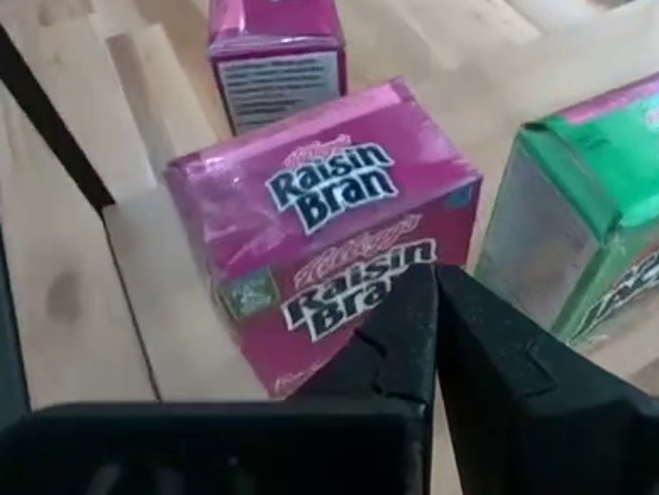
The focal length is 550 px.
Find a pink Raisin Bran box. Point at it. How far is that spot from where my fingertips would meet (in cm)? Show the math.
Where the fingertips would meet: at (440, 284), depth ≈ 10.9 cm
Pink Raisin Bran box: at (276, 51), depth ≈ 16.5 cm
Forward = object depth − fingertip depth = 16.5 − 10.9 = 5.6 cm
Right of the fingertips ≈ -4.3 cm
Down from the fingertips ≈ -6.0 cm
Distance = √(forward² + right² + down²) = √(5.6² + (-4.3)² + (-6.0)²) = 9.3 cm
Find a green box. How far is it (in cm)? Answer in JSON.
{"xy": [637, 170], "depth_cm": 13.9}
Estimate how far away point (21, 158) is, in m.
0.362
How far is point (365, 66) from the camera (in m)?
0.421
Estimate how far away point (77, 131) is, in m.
0.378
